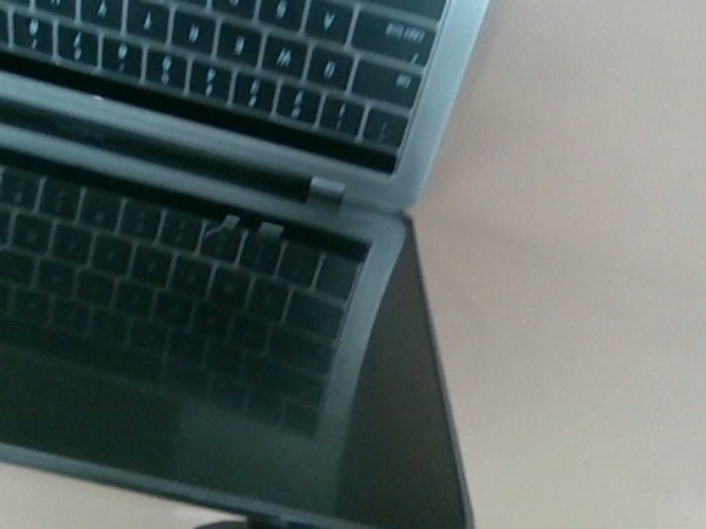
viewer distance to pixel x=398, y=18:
26.1cm
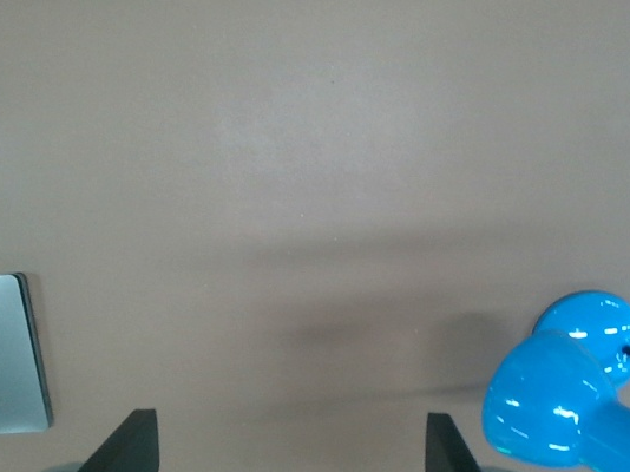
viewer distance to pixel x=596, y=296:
54.9cm
